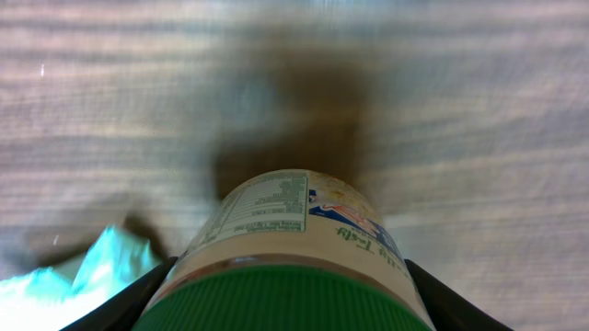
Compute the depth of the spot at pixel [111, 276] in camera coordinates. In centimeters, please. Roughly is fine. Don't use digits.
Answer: Ten centimetres.
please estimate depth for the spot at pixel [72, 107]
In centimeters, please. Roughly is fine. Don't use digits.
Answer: Eleven centimetres.
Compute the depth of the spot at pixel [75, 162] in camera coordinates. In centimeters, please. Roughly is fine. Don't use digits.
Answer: Eleven centimetres.
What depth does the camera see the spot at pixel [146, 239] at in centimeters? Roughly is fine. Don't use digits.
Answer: Twelve centimetres.
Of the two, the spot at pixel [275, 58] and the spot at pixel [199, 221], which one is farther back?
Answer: The spot at pixel [199, 221].
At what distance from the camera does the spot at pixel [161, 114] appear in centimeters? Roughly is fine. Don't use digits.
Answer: Eleven centimetres.
